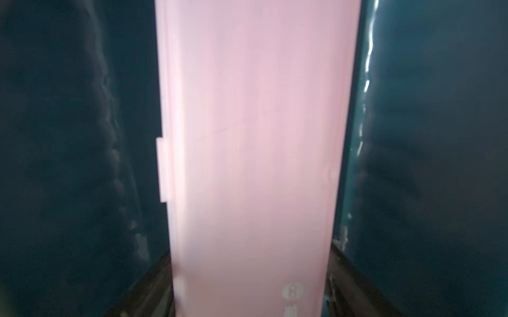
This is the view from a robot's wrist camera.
In which lateral direction, left or right, does the dark blue bin at pixel x=54, y=138 sit relative to the gripper?
Left
quick one: wrist camera frame, up or down for the fingers to point at the dark blue bin at pixel x=54, y=138
Up
How far does the camera sit from the dark blue bin at pixel x=54, y=138, in cm?
Approx. 6.9 cm
